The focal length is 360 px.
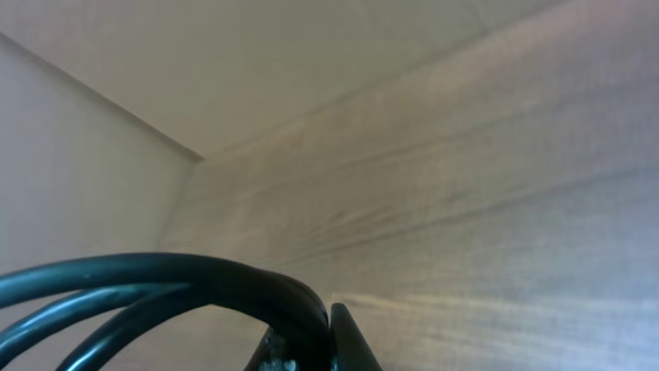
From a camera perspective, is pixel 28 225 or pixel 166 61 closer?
pixel 166 61

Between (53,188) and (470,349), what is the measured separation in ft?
3.090

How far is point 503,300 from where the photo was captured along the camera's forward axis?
33.5 cm

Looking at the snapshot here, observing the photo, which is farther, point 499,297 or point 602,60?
point 602,60

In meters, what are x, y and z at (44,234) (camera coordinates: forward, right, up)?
(0.805, -0.651, -0.111)

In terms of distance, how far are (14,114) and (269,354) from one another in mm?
1044

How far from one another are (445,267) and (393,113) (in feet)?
0.900

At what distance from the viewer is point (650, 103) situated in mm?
331

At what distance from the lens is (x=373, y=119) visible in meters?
0.598

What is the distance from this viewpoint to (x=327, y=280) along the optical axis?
0.497 m

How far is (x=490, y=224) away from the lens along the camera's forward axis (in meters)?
0.379

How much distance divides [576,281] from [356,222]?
27.2 cm

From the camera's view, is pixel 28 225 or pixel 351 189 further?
pixel 28 225

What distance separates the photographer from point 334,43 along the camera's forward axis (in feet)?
1.949

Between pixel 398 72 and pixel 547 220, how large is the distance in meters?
0.365

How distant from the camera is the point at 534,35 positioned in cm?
45.5

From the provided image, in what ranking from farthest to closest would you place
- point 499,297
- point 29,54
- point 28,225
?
point 29,54 > point 28,225 > point 499,297

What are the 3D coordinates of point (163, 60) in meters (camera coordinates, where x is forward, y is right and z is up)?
(0.715, -0.334, 0.251)

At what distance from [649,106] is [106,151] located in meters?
1.066

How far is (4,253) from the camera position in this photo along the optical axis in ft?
2.459

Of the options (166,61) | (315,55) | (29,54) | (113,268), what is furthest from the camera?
(29,54)

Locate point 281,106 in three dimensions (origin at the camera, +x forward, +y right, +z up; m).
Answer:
(0.762, -0.102, 0.166)

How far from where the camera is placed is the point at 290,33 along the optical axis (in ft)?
1.951
